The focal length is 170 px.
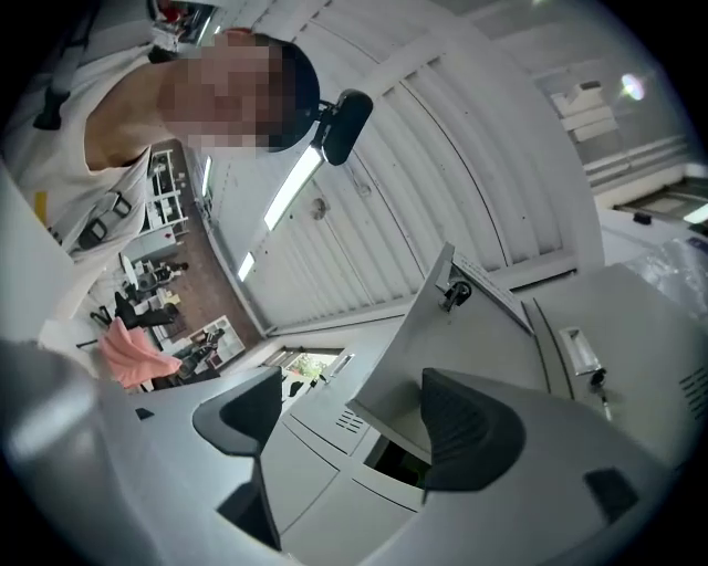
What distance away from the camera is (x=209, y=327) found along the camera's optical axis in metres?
3.284

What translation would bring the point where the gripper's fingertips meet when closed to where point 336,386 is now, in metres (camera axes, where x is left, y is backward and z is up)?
(0.025, -0.330, -0.221)

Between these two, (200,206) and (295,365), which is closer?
(295,365)

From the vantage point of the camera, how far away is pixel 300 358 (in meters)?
2.801

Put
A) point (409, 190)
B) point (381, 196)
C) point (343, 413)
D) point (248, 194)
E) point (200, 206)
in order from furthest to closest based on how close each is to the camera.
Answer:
point (200, 206) → point (248, 194) → point (381, 196) → point (409, 190) → point (343, 413)

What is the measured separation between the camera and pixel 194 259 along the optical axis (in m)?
3.543

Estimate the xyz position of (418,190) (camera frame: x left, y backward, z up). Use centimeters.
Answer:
(-58.5, -121.1, 82.6)

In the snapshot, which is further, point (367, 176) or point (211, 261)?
point (211, 261)

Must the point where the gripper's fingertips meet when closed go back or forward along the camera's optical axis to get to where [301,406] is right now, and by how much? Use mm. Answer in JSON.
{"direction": "forward", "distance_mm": 307}

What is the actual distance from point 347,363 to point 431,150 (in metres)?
1.552

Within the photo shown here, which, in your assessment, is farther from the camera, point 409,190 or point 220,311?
point 220,311

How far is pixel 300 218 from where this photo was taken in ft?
6.889

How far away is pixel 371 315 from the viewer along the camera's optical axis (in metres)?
1.849

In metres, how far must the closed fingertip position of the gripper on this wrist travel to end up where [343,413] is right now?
0.314

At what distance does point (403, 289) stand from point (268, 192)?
7.972ft

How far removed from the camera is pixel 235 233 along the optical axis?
344.7cm

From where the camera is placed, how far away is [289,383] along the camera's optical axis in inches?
82.21

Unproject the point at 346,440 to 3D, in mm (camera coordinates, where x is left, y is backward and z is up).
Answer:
(3, -253, -285)

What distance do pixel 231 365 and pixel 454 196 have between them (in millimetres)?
4895

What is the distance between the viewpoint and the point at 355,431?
0.266 m

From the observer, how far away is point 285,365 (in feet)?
9.051

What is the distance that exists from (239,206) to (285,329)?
2.842m

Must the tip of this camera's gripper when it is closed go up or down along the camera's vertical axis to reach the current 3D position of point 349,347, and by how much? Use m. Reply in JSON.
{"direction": "down", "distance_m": 0.172}

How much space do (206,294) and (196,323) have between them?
78.6 cm

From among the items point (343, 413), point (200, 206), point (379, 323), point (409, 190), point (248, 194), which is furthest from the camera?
point (200, 206)

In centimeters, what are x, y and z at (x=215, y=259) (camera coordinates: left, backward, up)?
(374.5, -394.7, 86.8)

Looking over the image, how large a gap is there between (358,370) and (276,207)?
198.1 centimetres
